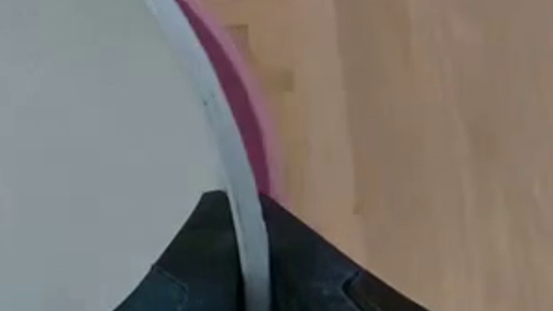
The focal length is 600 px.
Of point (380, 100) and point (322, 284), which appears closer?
point (322, 284)

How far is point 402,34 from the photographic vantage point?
40.7cm

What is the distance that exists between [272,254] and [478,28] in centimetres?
36.6

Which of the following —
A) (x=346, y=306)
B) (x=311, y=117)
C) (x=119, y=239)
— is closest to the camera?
(x=346, y=306)

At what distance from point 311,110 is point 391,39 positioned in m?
0.070

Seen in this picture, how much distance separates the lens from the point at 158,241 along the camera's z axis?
0.119m

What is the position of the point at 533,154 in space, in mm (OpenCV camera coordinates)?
(164, -1, 413)

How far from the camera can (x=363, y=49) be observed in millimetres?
406

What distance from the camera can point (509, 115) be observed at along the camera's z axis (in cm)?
41.2

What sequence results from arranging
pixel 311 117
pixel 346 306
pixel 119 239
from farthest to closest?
pixel 311 117 > pixel 119 239 > pixel 346 306

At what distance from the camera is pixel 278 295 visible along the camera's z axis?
8.0 cm

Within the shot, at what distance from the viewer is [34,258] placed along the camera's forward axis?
131mm

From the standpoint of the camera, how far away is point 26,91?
11.9 centimetres

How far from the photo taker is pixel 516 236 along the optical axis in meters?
0.413

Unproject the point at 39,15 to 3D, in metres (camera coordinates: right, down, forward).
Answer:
(-0.046, -0.027, 0.110)

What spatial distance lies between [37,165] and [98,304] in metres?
0.033

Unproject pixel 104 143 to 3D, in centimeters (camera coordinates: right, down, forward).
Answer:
(-3.5, -0.2, 11.8)

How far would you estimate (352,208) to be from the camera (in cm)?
40.7

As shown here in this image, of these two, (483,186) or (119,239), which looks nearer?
(119,239)

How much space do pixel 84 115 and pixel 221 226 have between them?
0.152 ft

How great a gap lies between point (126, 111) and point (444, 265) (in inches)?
13.24

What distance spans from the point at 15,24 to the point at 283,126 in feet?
0.449

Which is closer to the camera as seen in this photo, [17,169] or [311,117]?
[17,169]
